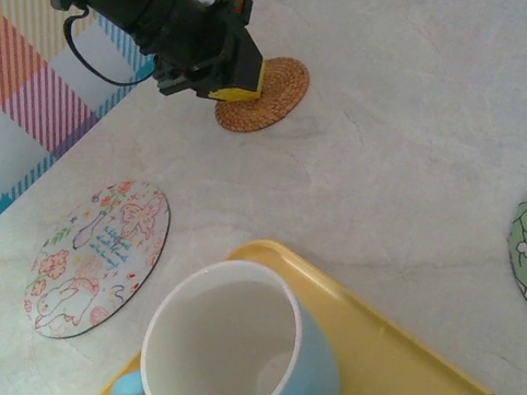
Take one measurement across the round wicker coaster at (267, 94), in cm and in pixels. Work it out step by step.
Actual size ≈ 10.4 cm
Edges: (228, 129), (303, 64)
Size in the image = √((303 − 228)² + (129 − 64)²) = 99 px
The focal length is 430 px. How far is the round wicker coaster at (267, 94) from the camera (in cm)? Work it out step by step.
Depth = focal length × actual size / size in the image = 430 × 10.4 / 99 = 45.2 cm
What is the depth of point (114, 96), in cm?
64.2
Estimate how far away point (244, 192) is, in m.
0.395
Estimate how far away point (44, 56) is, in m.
0.561
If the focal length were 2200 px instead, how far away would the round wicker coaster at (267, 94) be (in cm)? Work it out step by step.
Depth = focal length × actual size / size in the image = 2200 × 10.4 / 99 = 231.1 cm
